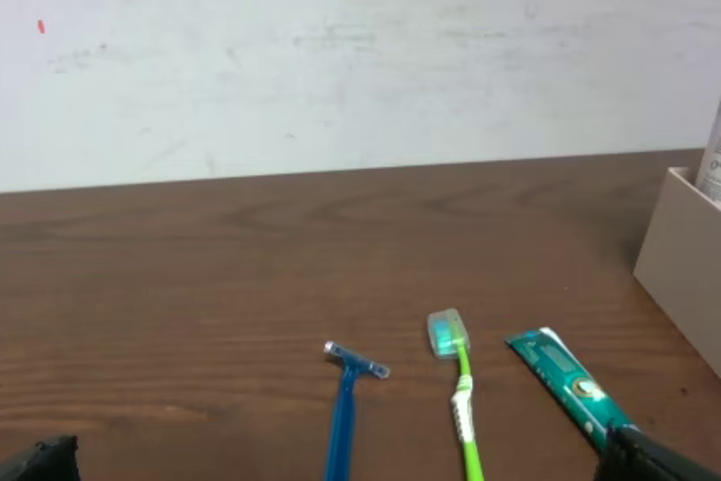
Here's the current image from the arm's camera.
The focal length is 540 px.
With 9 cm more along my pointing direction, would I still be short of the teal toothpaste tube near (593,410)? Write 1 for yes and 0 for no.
1
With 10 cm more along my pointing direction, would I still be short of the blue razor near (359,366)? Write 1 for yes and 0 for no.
1
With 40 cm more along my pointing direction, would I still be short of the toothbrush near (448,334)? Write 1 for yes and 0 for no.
0
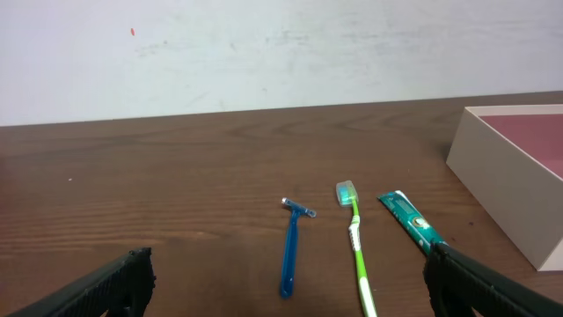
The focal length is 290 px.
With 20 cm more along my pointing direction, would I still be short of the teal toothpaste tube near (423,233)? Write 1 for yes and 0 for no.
0
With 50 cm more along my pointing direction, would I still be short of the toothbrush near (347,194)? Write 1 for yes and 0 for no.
0
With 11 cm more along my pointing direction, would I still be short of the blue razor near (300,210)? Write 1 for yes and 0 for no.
1
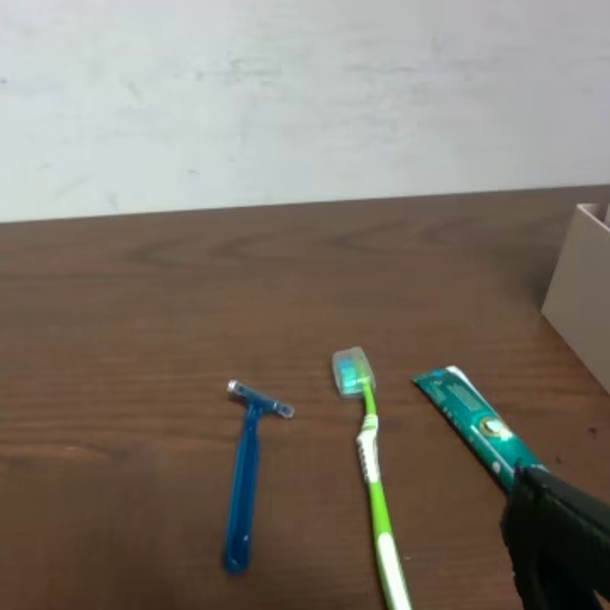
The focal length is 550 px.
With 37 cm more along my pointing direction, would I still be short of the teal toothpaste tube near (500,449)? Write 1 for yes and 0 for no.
0
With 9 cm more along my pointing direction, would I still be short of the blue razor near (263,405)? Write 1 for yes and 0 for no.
1
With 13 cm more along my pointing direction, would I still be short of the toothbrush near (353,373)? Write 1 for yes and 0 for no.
1
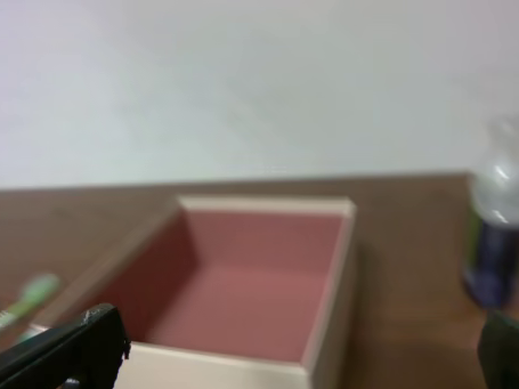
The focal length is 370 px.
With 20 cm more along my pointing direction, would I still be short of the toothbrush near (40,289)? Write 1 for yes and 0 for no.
1
